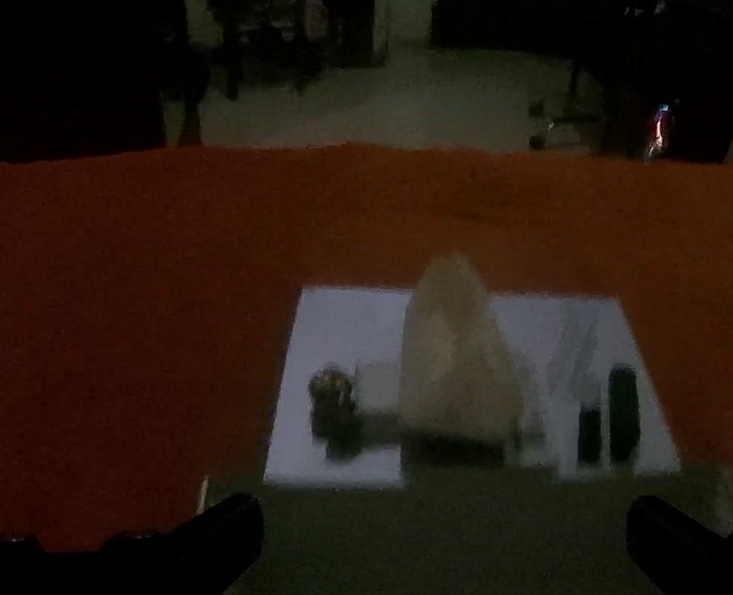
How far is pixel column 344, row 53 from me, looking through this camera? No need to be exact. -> 104 inches
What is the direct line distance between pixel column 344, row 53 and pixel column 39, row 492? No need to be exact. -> 102 inches
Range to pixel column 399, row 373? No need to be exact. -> 19 inches
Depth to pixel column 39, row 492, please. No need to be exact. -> 17 inches
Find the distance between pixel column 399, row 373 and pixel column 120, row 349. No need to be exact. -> 12 inches
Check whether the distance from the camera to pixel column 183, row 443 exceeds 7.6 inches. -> yes
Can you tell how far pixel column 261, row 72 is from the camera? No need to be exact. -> 104 inches
